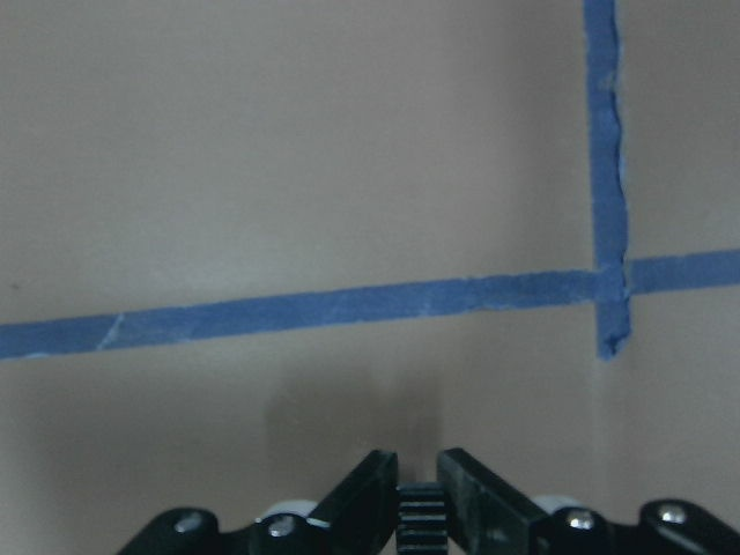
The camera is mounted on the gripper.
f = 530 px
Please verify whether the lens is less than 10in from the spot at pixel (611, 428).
Yes.

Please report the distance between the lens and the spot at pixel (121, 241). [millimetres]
145mm.

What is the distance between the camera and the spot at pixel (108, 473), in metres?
0.15m.

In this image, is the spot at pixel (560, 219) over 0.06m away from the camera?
Yes.

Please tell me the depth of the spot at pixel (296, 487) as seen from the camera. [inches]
6in.

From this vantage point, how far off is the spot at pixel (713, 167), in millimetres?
145mm.

